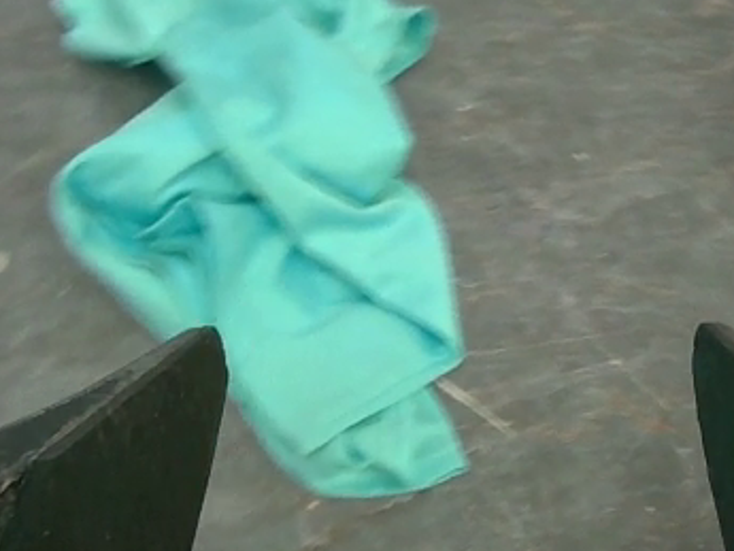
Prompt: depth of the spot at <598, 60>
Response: Around 22.2 in.

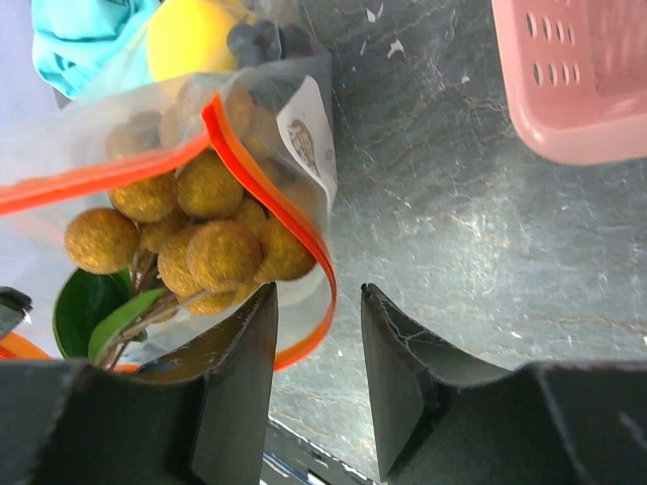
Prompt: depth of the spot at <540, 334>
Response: Around 8.5 in.

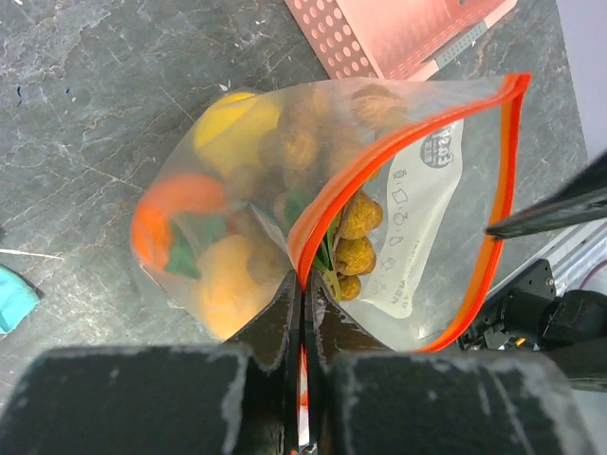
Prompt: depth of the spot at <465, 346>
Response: Around 19.8 in.

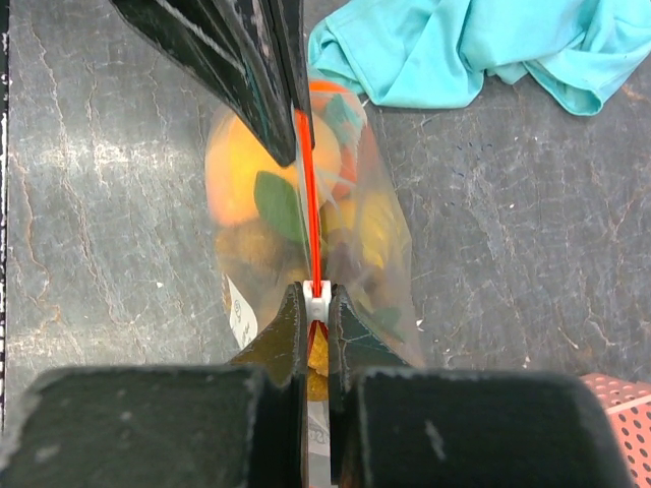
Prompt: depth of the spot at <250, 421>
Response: Around 1.3 in.

